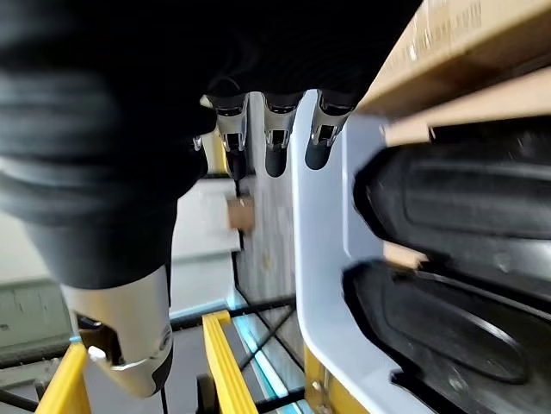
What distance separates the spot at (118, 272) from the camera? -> 2.5 inches, roughly.
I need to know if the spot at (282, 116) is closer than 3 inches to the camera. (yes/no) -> no
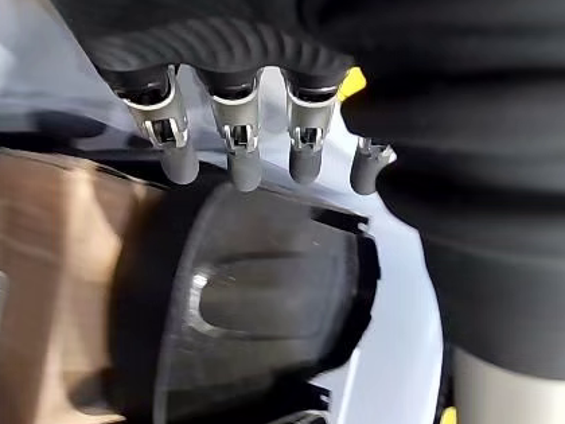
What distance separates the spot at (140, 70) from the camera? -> 4.1 inches, roughly.
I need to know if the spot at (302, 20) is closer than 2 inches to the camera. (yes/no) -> no
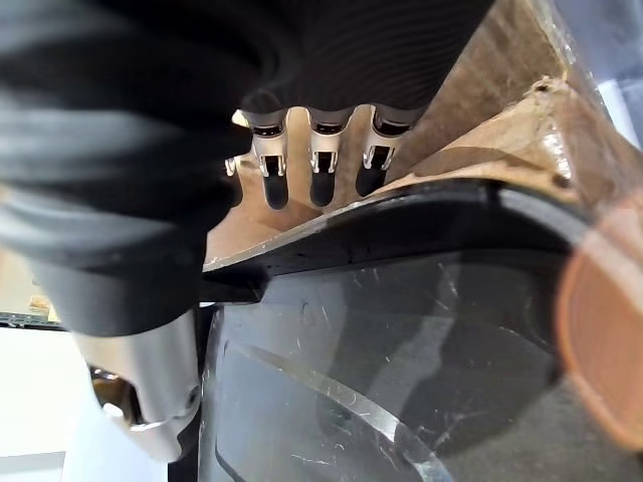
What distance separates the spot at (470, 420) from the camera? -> 3.2 inches, roughly.
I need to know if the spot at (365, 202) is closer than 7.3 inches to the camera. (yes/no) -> yes
